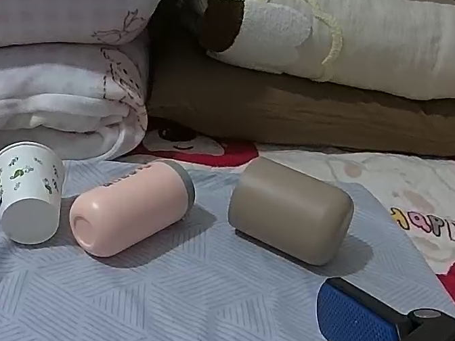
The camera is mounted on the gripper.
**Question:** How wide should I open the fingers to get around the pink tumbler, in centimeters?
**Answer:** I'd put it at 5.6 centimeters.

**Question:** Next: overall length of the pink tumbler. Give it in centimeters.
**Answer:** I'd put the pink tumbler at 11.8 centimeters.

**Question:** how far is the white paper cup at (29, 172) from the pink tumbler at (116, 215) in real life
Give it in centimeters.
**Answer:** approx 8.7 centimeters

